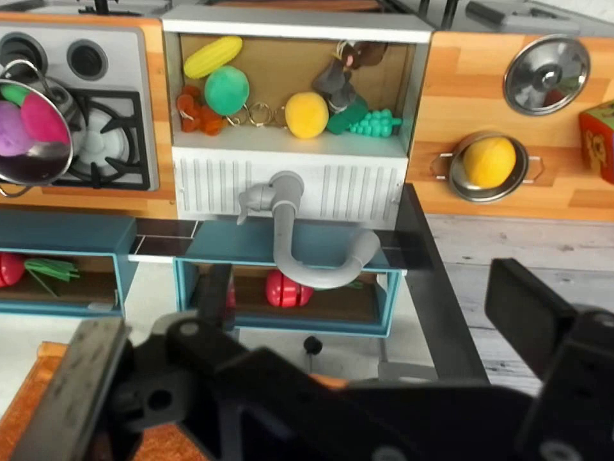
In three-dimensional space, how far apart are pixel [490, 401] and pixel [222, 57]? Approx. 0.616 m.
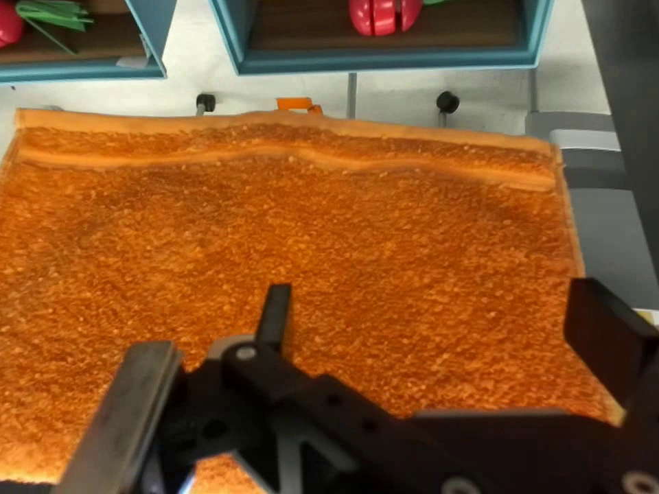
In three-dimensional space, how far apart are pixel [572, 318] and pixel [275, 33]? Approx. 0.396 m.
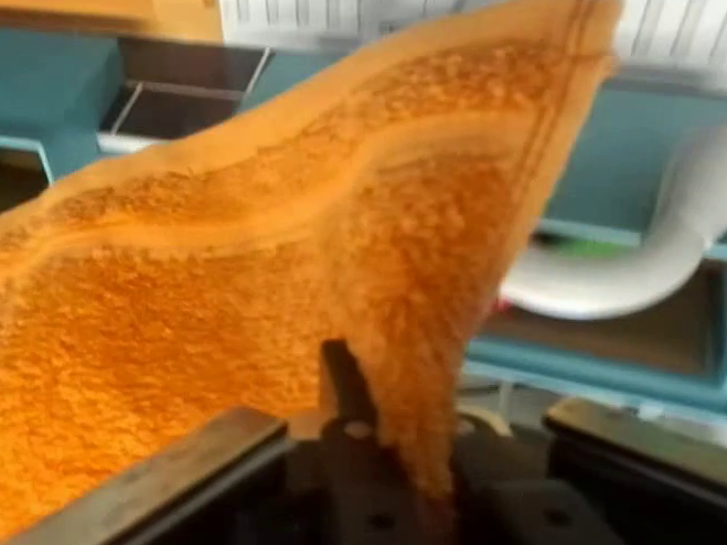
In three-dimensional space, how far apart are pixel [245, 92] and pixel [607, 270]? Approx. 0.269 m.
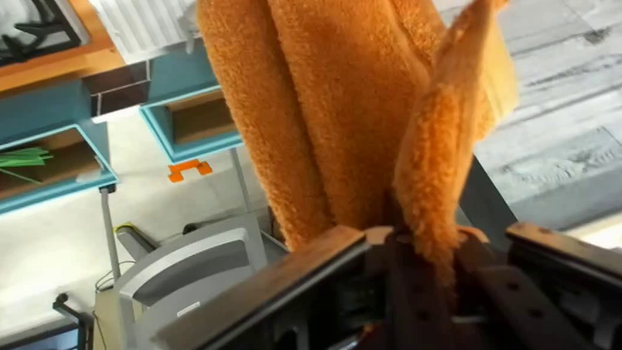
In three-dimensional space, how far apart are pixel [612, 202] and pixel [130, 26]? Approx. 0.598 m.
